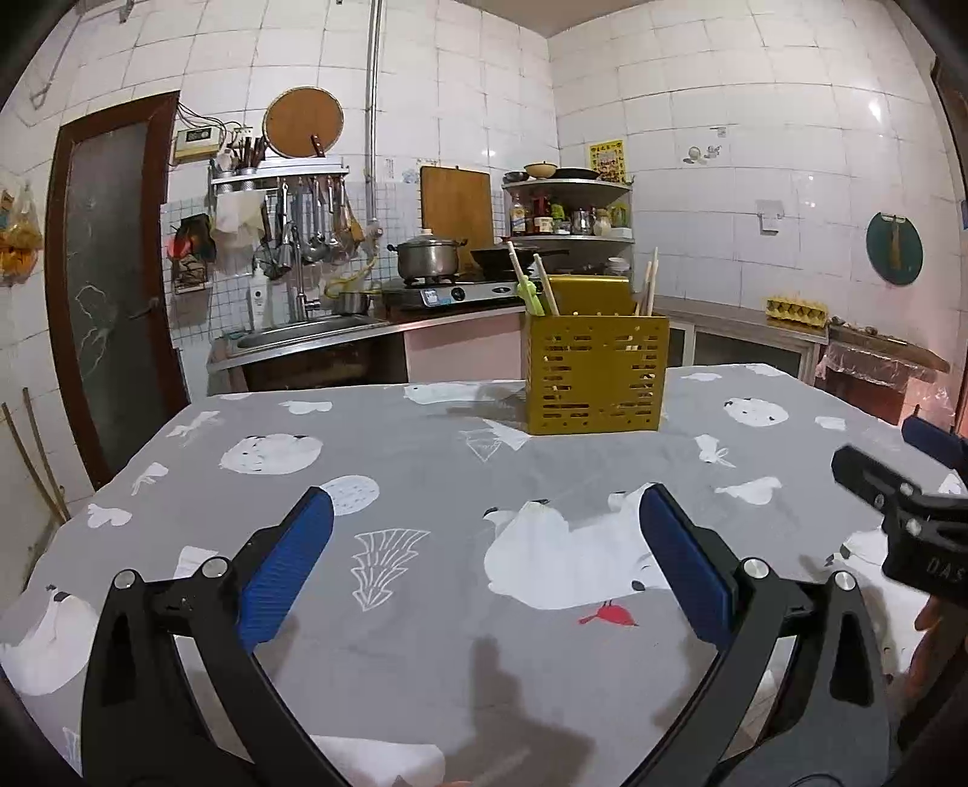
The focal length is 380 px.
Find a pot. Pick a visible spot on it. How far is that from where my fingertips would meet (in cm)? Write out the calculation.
Where the fingertips would meet: pixel (483, 483), depth ≈ 13.1 cm
Pot: pixel (427, 258), depth ≈ 135.9 cm
Ahead = object depth − fingertip depth = 135.9 − 13.1 = 122.8 cm
Right of the fingertips ≈ -21.5 cm
Down from the fingertips ≈ -52.1 cm
Distance = √(ahead² + right² + down²) = √(122.8² + (-21.5)² + (-52.1)²) = 135.1 cm
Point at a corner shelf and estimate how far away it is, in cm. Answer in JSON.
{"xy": [569, 206], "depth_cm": 202.9}
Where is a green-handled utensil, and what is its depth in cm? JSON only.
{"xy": [528, 291], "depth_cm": 35.6}
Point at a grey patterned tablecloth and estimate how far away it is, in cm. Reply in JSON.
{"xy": [424, 485], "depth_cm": 31.2}
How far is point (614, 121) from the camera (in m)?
1.768
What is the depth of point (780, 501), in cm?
23.9
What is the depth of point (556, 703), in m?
0.125
